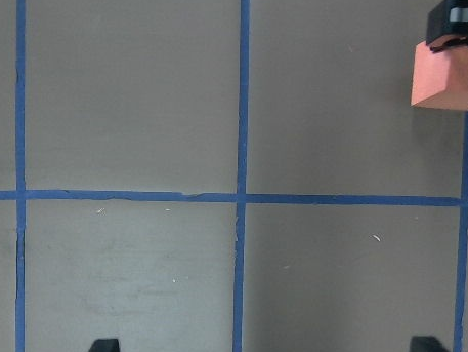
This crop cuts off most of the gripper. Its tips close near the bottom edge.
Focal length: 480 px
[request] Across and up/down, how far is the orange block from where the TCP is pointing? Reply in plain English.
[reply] Move the gripper 18.0 cm to the right and 11.4 cm up.
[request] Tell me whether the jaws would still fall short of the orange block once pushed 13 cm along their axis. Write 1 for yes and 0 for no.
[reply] 1
